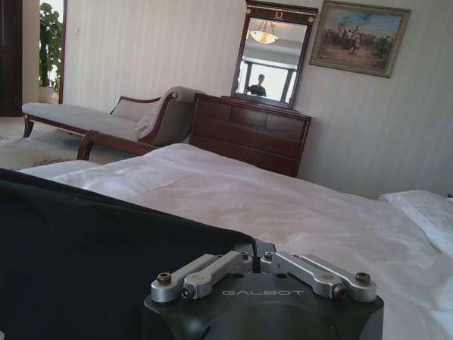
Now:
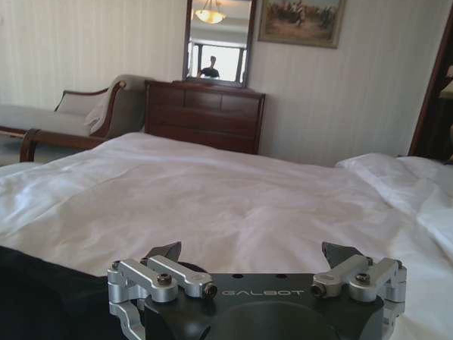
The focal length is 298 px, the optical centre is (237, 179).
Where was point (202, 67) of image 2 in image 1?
[250, 85]
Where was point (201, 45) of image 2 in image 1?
[250, 63]
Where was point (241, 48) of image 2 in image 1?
[289, 70]
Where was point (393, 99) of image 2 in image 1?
[446, 134]
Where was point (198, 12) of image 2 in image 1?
[252, 32]
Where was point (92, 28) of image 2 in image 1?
[153, 41]
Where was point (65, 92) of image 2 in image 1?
[121, 97]
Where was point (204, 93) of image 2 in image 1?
[251, 111]
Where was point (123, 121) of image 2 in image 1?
[170, 130]
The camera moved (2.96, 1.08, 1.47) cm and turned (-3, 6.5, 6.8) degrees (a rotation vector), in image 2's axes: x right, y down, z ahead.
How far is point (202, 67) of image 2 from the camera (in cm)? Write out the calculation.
Same point in image 1: (250, 85)
Lens distortion: small
Corrected for the turn = (250, 85) rotated by (3, -6.5, -6.8) degrees = (204, 68)
Disparity in x = 204 - 202 = 2 px, too small to triangulate
Depth ≈ 310.2 cm
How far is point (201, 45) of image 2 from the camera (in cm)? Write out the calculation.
Same point in image 1: (250, 63)
Lens distortion: small
Corrected for the turn = (250, 63) rotated by (3, -6.5, -6.8) degrees = (201, 45)
Disparity in x = 201 - 201 = 0 px, too small to triangulate
Depth ≈ 303.5 cm
